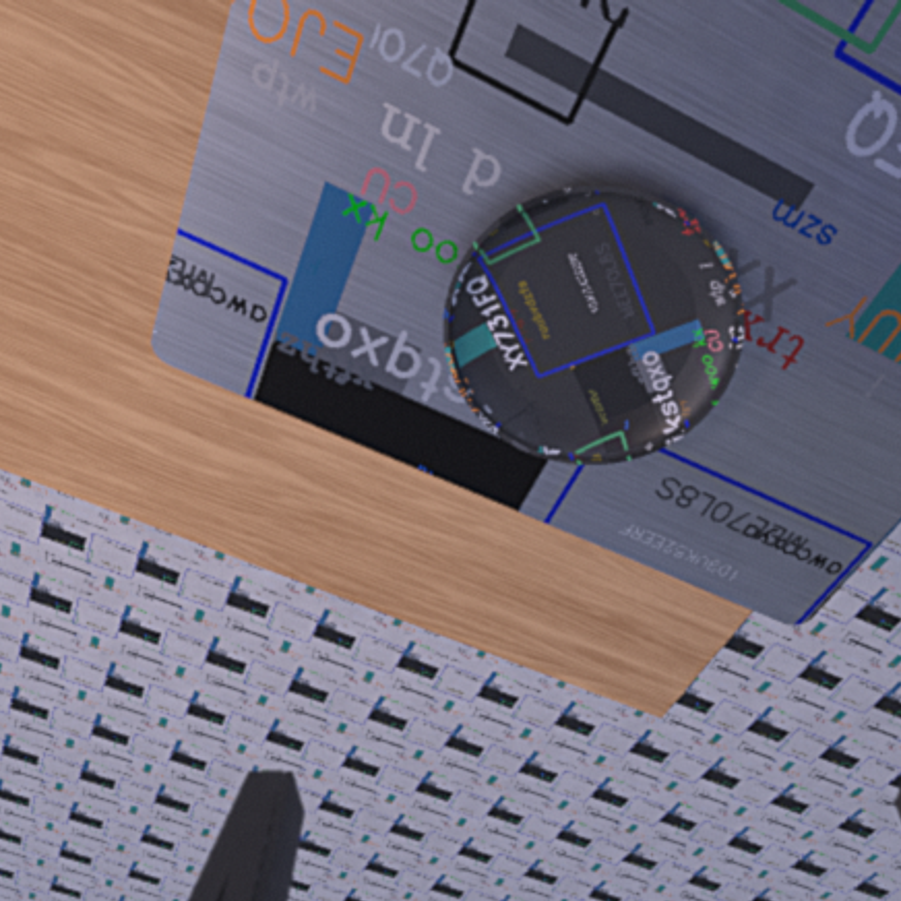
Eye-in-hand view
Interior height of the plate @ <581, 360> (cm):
1
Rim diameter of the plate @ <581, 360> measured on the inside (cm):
13
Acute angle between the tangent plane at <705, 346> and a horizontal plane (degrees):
25
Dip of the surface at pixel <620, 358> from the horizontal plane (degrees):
0
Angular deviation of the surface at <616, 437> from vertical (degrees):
60
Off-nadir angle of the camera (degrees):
33
